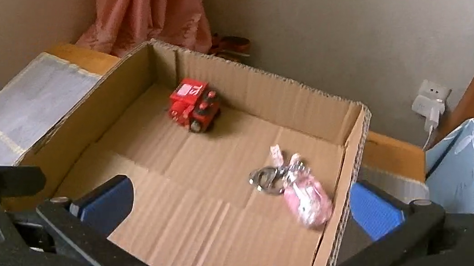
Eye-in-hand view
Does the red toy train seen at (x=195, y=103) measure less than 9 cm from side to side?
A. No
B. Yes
B. Yes
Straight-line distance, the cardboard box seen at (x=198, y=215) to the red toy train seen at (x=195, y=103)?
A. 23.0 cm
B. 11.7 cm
B. 11.7 cm
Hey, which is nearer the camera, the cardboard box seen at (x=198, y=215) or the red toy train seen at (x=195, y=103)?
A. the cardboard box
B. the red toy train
A. the cardboard box
